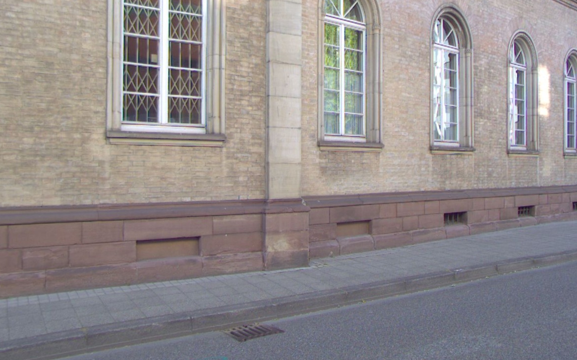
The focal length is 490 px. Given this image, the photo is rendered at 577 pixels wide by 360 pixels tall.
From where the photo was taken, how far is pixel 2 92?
526 centimetres

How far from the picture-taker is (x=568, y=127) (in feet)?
47.7

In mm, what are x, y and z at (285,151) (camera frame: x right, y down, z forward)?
(-48, -400, 7001)

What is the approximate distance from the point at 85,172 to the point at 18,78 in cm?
125

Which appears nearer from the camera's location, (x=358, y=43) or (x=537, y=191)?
(x=358, y=43)

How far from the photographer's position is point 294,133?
7.12 m

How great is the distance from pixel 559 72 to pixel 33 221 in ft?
44.1

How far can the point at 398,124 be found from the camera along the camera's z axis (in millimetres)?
9146

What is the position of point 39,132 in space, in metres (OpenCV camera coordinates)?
(-2.86, -0.52, 5.50)

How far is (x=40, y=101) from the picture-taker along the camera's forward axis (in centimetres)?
548

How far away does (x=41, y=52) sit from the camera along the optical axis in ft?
17.9

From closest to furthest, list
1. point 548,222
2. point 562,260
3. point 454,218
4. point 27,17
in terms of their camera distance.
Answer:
point 27,17 → point 562,260 → point 454,218 → point 548,222

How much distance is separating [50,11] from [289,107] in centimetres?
329

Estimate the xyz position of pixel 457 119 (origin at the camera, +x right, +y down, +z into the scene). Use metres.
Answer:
(3.66, -1.28, 10.71)

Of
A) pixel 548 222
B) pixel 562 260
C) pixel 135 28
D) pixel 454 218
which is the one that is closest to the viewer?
pixel 135 28

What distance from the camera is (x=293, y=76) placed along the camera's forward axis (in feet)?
23.1

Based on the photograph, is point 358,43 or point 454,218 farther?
point 454,218

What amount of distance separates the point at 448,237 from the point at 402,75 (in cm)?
313

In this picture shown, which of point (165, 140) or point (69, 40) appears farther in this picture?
point (165, 140)

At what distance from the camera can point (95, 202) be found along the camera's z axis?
5790 mm

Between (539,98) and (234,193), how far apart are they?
9.68 meters

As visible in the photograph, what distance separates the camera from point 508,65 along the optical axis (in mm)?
12193

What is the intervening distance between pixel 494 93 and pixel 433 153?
2.71 m
